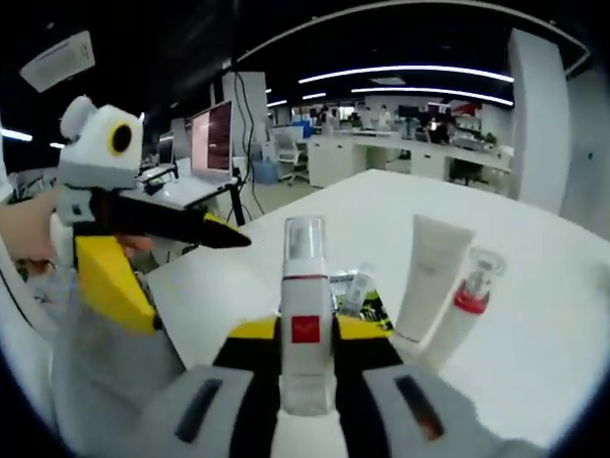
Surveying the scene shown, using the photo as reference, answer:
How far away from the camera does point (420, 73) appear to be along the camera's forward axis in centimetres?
358.4

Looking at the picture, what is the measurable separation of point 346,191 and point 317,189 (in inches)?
91.52

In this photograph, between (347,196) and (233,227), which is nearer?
(233,227)

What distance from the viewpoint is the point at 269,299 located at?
0.352 meters

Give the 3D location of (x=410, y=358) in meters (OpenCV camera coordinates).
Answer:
(0.139, 0.173, 0.216)

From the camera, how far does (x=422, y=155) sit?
6.387 ft

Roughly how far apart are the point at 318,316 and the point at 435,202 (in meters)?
0.740

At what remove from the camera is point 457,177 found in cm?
243.8

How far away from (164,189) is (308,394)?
79.9cm

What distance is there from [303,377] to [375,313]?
241mm

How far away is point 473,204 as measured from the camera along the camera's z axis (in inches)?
24.63

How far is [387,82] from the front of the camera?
13.848 ft

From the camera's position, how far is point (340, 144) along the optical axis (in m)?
2.607

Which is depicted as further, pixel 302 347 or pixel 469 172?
pixel 469 172

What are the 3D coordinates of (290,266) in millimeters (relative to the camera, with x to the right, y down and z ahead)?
(-8, 22, 121)

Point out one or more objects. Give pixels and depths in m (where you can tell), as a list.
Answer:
- red band (470, 304)
- white tube (430, 276): 0.175 m
- white table (555, 316)
- white foam-pump bottle (306, 285): 0.114 m

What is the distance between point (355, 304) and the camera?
28.1 centimetres

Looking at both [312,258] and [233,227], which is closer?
[312,258]
